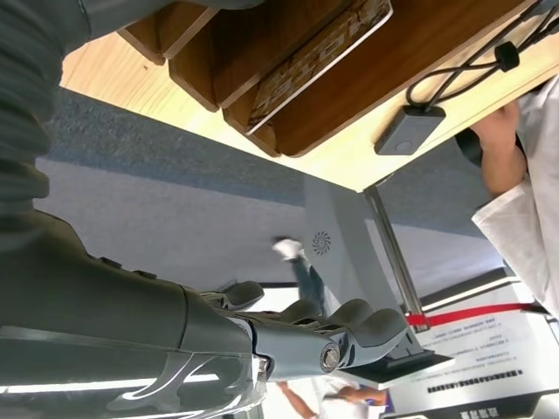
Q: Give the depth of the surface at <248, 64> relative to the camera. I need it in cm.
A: approximately 15.5 cm
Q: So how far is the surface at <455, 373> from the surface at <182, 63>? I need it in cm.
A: approximately 770.0 cm
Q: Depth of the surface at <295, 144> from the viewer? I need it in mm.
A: approximately 168 mm
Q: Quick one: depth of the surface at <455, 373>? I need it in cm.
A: approximately 657.3 cm
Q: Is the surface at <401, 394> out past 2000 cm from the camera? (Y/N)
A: N
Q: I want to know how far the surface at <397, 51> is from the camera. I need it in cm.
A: approximately 14.4 cm
